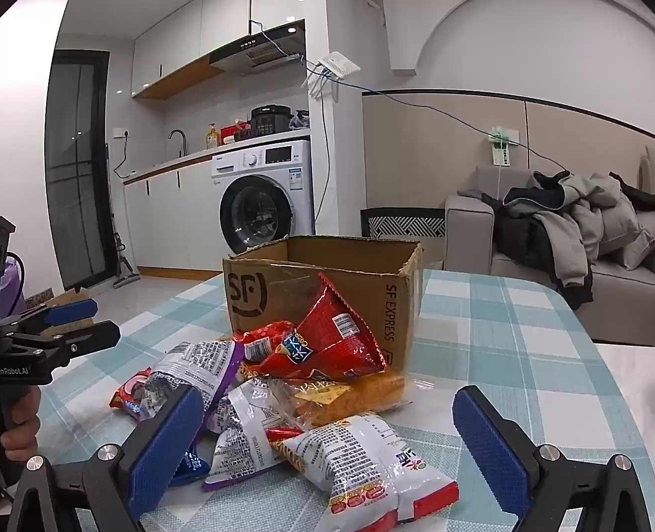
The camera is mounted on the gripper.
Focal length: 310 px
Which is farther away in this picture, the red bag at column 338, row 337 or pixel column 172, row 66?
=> Probably pixel column 172, row 66.
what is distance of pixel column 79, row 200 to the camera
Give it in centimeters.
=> About 221.4 cm.
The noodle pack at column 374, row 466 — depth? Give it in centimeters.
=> I'd estimate 15.0 cm.
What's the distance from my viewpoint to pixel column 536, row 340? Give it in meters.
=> 0.351 m or so.
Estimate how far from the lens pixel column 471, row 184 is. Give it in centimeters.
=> Close to 215.0 cm.
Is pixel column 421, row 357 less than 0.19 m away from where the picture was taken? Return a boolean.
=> false
